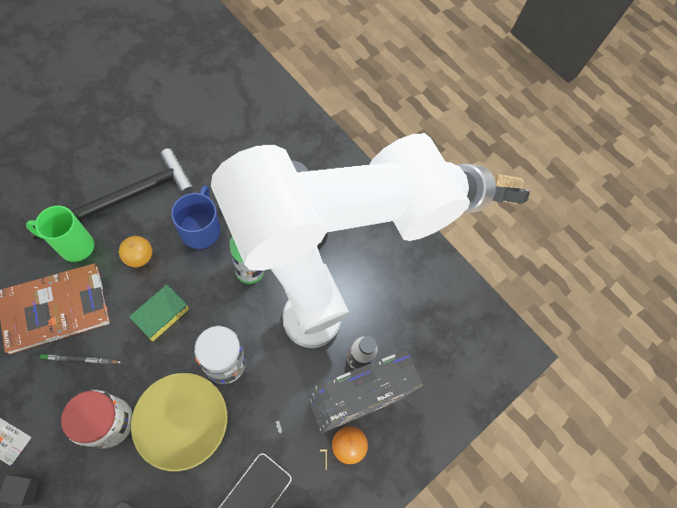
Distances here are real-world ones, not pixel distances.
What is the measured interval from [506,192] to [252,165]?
0.392 meters

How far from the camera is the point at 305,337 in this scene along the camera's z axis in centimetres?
101.5

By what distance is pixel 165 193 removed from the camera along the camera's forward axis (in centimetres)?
114.2

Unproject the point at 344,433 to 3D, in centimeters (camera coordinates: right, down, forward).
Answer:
(1.1, 32.0, 94.0)

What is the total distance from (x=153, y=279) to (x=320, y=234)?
646 millimetres

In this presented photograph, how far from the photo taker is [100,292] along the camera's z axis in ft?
3.368

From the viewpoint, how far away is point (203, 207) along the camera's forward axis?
1107 mm

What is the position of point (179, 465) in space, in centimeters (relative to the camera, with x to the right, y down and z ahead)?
(-27.9, 37.0, 91.5)

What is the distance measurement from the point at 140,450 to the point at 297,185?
64.4 cm

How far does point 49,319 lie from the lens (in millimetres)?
996

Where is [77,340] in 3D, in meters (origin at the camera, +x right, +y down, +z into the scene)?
(-0.504, 0.167, 1.003)

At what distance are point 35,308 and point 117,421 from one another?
310mm

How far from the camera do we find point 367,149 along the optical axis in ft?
7.223

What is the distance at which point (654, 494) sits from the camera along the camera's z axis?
70.36 inches

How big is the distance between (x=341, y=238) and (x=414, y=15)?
181.4 cm

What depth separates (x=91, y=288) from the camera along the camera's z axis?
102.8cm

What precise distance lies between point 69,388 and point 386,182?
75.5cm

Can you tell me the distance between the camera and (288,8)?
246.1cm
